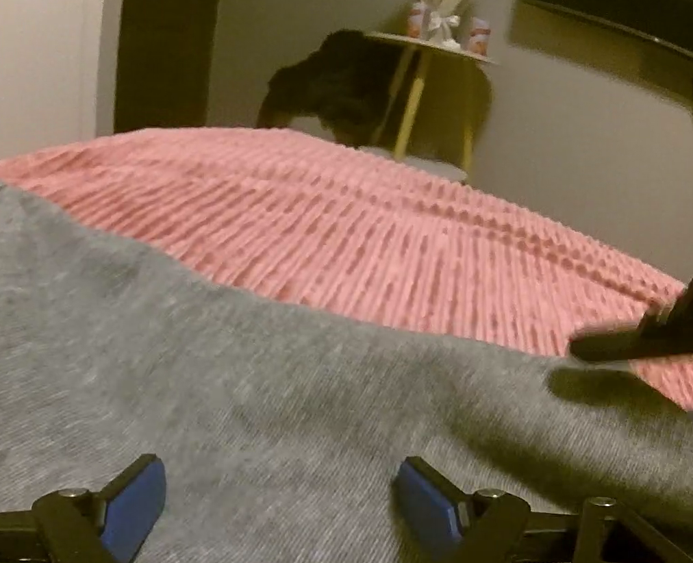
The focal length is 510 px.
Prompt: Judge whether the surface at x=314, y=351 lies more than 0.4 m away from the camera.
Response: no

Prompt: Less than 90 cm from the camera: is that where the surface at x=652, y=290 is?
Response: yes

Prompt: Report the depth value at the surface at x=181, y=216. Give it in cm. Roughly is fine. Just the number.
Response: 33

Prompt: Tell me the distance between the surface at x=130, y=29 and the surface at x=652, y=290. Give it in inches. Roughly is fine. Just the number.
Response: 109

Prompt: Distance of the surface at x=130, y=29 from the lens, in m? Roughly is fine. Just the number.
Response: 2.34

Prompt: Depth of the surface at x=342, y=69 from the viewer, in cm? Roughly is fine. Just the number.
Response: 178

